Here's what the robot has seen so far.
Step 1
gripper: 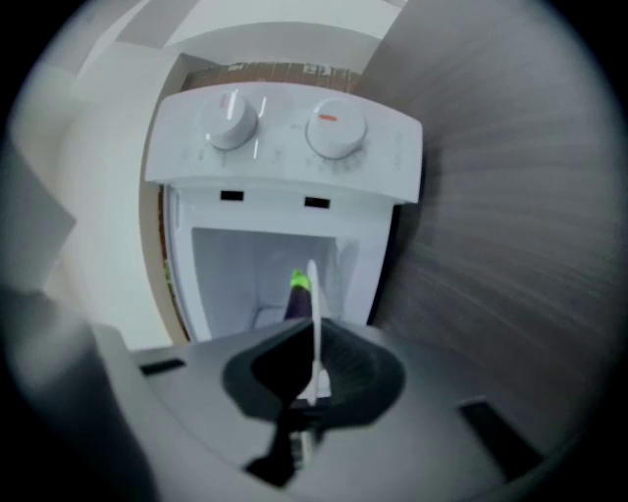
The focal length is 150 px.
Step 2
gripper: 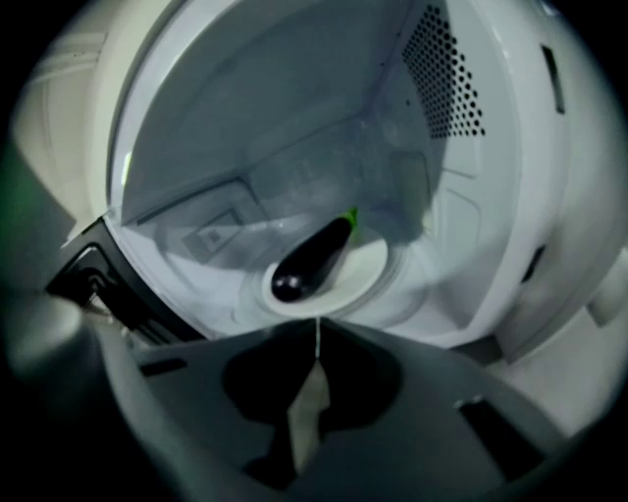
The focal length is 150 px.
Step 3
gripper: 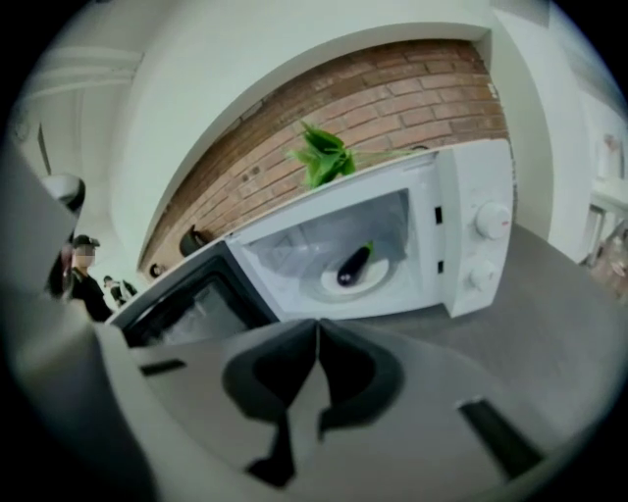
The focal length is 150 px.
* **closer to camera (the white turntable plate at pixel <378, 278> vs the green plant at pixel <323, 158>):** the green plant
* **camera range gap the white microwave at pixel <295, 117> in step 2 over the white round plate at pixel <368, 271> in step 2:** 34mm
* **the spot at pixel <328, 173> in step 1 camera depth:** 97mm
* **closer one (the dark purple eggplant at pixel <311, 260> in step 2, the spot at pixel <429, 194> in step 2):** the spot at pixel <429, 194> in step 2
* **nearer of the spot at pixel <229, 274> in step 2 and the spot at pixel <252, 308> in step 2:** the spot at pixel <252, 308> in step 2
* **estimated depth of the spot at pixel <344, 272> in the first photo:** 181mm
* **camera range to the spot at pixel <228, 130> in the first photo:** 70mm
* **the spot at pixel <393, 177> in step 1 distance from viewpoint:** 103mm
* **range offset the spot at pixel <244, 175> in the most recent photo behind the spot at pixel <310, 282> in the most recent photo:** 215mm
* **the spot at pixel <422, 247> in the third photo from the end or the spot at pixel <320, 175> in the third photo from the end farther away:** the spot at pixel <422, 247> in the third photo from the end
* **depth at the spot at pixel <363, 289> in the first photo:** 163mm
